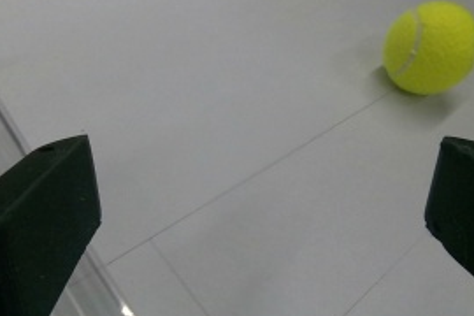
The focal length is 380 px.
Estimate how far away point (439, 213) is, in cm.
9.0
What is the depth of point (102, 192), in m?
0.209
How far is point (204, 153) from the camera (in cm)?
23.6
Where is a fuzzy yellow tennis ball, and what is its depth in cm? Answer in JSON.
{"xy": [434, 39], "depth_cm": 26.0}
